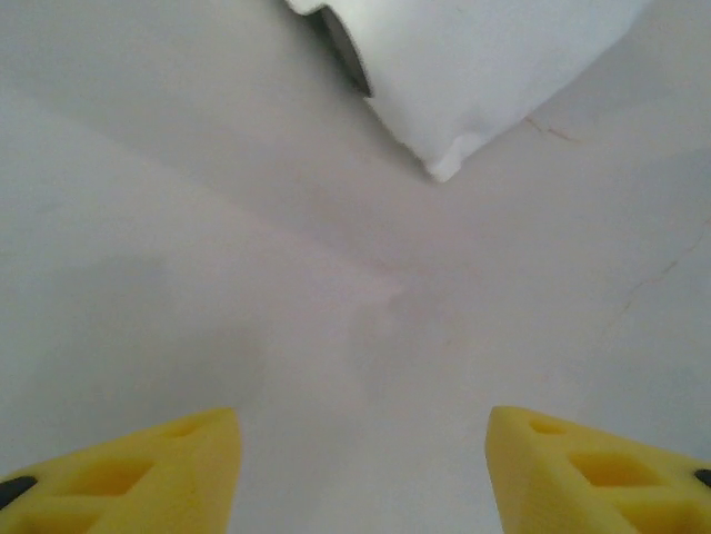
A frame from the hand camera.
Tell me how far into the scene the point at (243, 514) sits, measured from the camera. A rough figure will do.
I'd say 155 mm.

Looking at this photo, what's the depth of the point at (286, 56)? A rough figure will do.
The camera is 169 mm from the point at (286, 56).

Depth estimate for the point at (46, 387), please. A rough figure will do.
Estimated at 129 mm.

